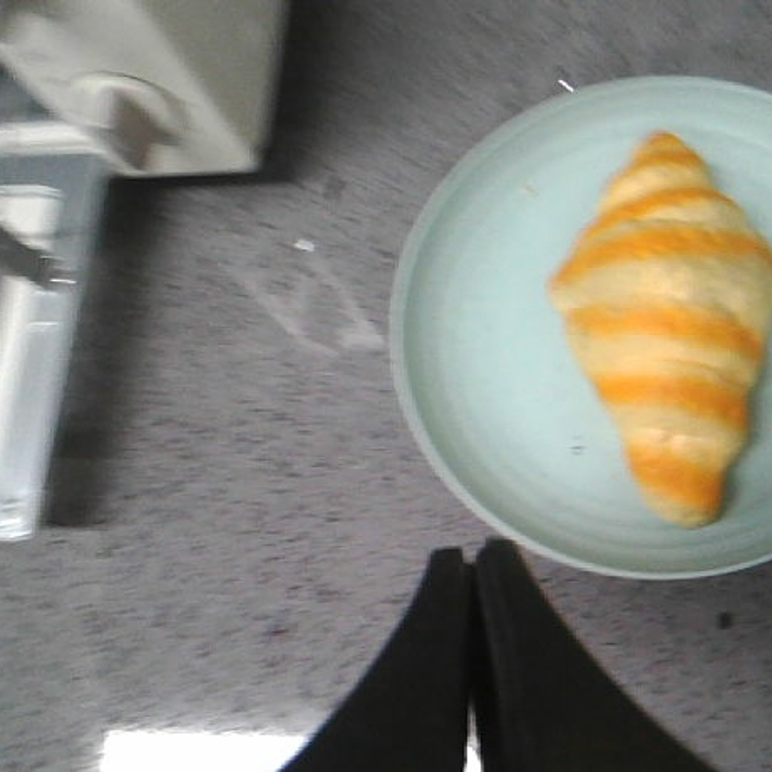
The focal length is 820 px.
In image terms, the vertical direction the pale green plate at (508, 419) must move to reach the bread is up.
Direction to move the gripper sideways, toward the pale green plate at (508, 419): right.
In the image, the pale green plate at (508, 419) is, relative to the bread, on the left.
